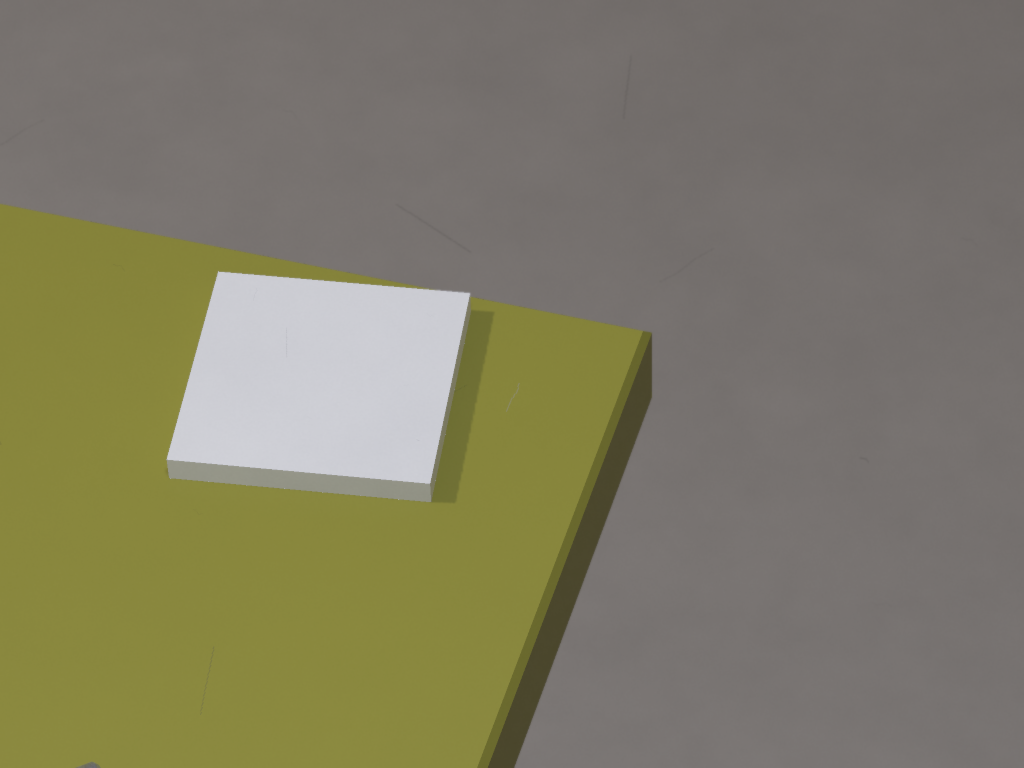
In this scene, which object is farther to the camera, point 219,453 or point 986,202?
point 986,202

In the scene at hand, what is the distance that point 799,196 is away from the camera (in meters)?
1.97

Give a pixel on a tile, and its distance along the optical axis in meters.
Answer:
(321,387), 1.001 meters

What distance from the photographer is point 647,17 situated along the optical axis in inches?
81.41

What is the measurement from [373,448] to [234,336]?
2.21 inches

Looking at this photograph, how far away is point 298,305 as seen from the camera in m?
1.02

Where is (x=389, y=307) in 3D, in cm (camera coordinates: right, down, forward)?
(-3.3, -2.1, 102.1)

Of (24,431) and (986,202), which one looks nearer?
(24,431)

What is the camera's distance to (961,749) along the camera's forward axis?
5.646ft

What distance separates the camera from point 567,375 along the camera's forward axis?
1.01 meters

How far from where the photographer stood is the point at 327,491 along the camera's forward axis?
0.98m

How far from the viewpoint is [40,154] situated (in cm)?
200.4

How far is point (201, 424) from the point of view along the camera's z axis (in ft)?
3.26

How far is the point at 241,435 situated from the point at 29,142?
104.7cm

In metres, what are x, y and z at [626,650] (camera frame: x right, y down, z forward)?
(0.053, 0.124, 1.765)

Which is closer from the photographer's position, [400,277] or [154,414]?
[154,414]

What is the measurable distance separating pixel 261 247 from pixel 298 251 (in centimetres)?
1.9

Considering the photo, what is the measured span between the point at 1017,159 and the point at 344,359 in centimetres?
103.0
